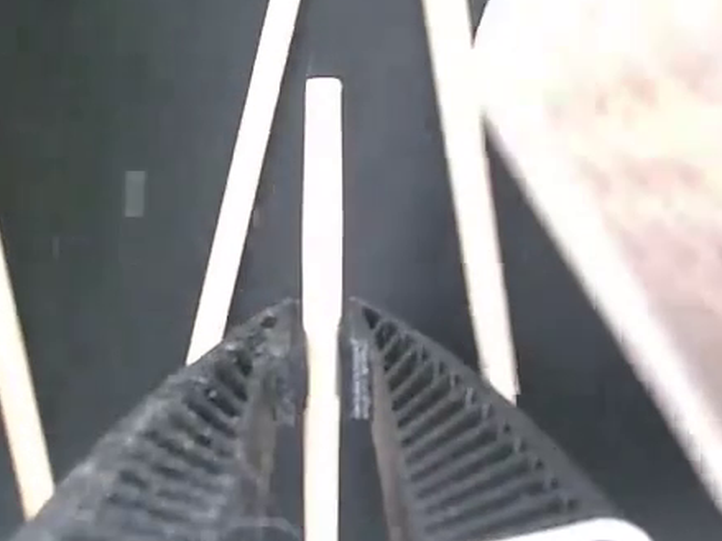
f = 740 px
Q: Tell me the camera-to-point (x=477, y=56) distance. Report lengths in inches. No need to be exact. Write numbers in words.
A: six inches
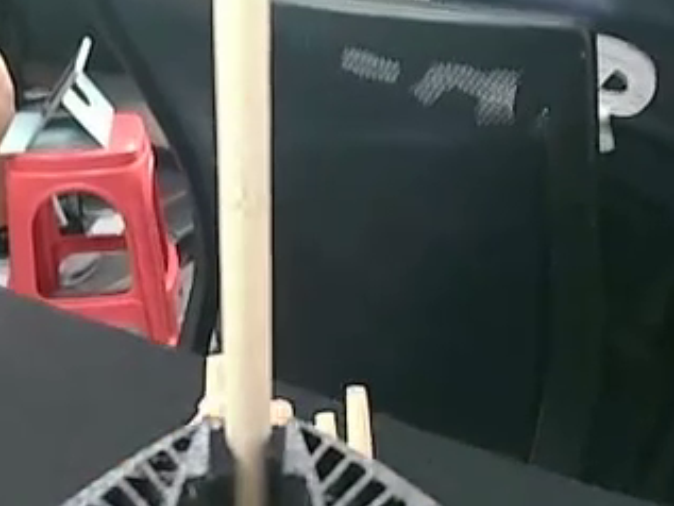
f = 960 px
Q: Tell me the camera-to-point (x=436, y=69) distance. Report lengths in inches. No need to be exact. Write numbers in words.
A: twenty-three inches
